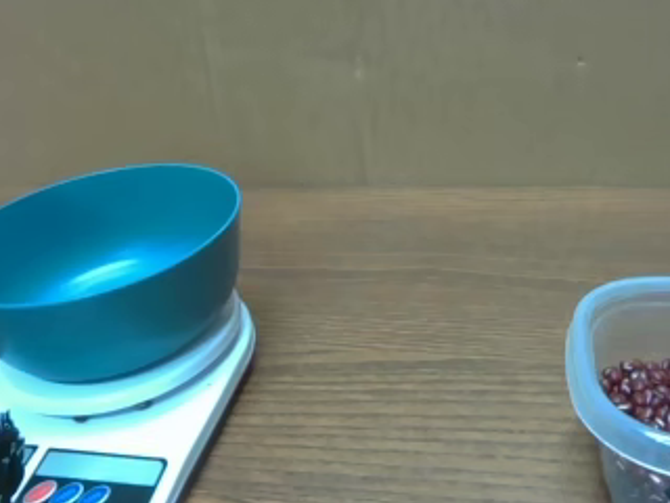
Depth of the white scale at (116, 432) from the viewer (inches)? Format: JSON

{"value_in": 13.5}

In which direction and by how much should the end effector translate sideways to align with the white scale at (116, 432) (inches)? Format: JSON Positive means right.

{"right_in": -4.8}

Would you say the blue bowl at (88, 273) is less than 7 inches from the gripper's fingertips? Format: JSON

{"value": false}

